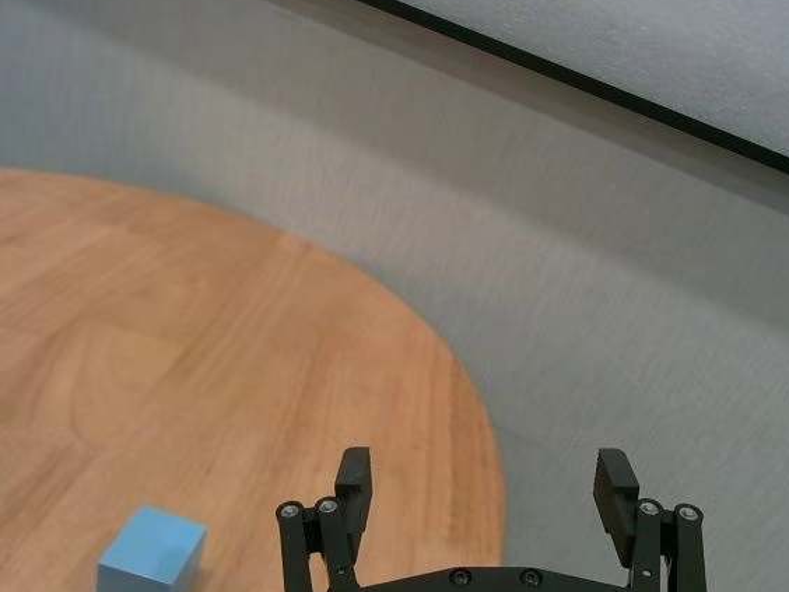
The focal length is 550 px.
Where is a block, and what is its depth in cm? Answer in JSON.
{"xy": [147, 570], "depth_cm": 21.8}
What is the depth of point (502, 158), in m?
0.51
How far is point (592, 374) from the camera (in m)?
0.57
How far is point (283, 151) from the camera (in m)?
0.56
